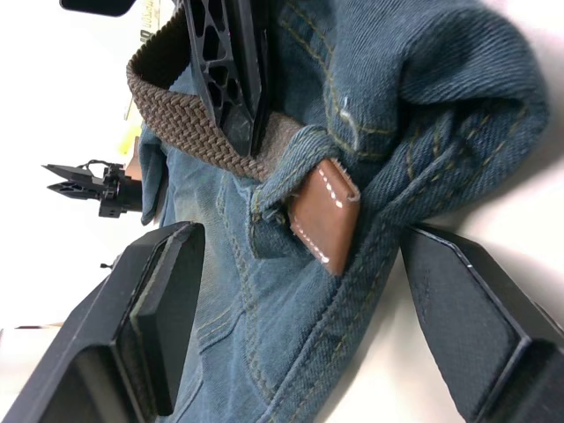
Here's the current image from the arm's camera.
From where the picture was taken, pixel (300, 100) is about 13.0 centimetres away.
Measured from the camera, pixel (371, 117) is 8.2 centimetres away.
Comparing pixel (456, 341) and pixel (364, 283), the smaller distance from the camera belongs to pixel (456, 341).
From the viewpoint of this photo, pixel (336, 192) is 8.6 centimetres away.
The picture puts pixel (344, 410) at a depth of 10.8 centimetres.
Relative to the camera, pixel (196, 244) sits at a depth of 8.7 centimetres.
